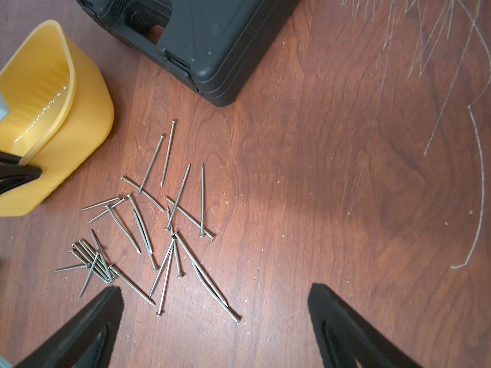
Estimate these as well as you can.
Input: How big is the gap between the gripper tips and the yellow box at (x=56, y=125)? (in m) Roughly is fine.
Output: 0.22 m
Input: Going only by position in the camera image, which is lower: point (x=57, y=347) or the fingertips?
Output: point (x=57, y=347)
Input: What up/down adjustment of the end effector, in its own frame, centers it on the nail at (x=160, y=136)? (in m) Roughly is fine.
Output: 0.02 m up
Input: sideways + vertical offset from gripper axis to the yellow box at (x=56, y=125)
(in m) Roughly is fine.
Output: 0.16 m left, 0.04 m up
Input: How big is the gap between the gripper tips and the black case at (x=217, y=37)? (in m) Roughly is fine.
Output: 0.17 m
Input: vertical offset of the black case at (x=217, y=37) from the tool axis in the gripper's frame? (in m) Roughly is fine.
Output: 0.11 m up
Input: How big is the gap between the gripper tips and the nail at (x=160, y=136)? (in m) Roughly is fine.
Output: 0.20 m
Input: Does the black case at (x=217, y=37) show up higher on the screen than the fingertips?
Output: yes
